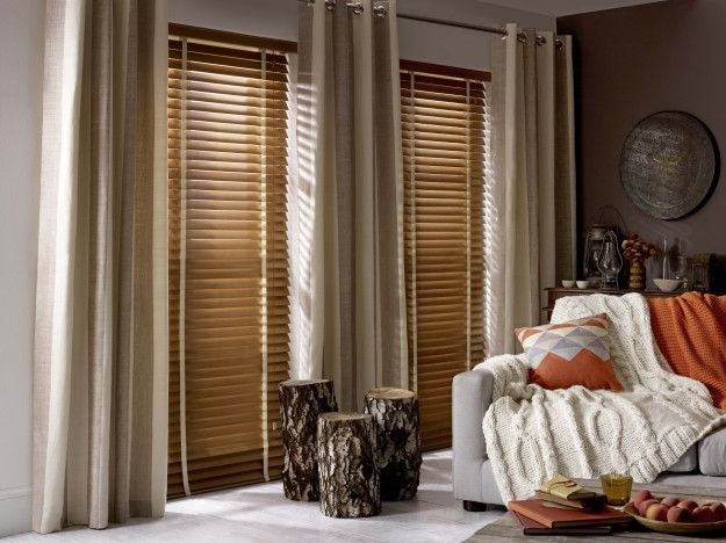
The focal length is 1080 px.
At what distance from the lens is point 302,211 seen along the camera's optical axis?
518 centimetres

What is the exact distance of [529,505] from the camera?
2.95 meters

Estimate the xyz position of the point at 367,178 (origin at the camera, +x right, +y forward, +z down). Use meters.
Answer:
(0.02, 5.42, -0.47)

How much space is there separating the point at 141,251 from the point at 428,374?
6.71 feet

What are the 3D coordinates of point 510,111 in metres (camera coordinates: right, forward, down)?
(0.83, 6.07, -0.90)

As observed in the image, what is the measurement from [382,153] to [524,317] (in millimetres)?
1338

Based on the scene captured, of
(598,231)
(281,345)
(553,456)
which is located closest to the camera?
(553,456)

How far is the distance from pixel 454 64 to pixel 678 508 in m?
3.78

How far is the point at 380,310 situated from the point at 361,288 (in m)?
0.18

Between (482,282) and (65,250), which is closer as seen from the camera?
(65,250)

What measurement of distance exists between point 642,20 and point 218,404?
129 inches

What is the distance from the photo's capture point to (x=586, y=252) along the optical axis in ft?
20.6

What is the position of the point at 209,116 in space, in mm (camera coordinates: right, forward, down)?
(-708, 4992, -716)

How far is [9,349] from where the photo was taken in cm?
428

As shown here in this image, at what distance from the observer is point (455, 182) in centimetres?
615

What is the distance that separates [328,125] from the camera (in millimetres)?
5293

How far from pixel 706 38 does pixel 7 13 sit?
3.69m

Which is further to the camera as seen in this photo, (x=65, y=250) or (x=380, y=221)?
(x=380, y=221)

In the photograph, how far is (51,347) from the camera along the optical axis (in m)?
4.27

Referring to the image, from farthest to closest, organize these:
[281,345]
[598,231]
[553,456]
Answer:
1. [598,231]
2. [281,345]
3. [553,456]

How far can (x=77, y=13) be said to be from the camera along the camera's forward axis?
4.23 meters

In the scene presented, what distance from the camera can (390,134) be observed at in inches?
219
